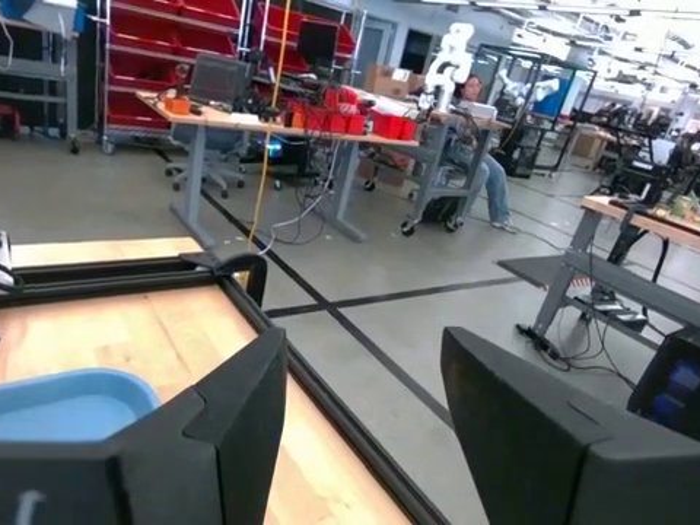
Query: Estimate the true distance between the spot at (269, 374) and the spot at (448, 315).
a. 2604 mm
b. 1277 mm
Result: a
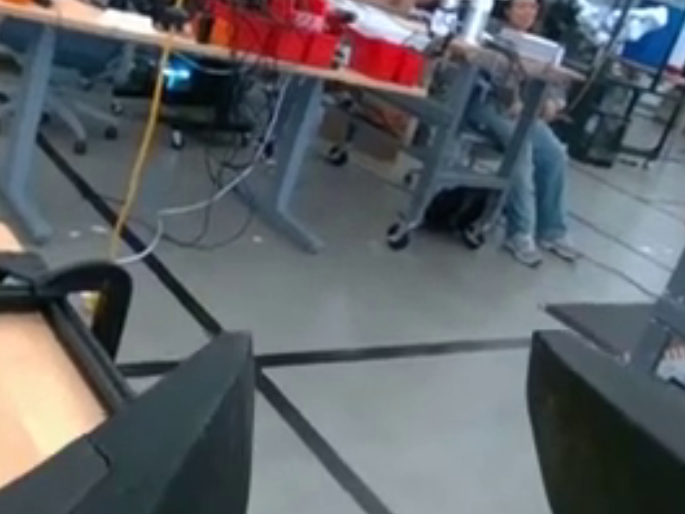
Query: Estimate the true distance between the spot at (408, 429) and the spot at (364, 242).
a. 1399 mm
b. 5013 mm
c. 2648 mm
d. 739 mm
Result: a
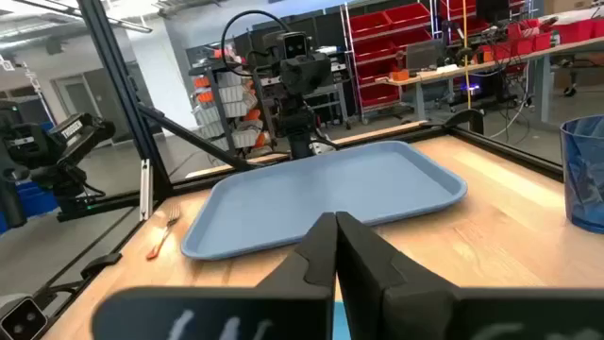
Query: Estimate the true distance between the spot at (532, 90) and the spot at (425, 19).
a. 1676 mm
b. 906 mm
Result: a
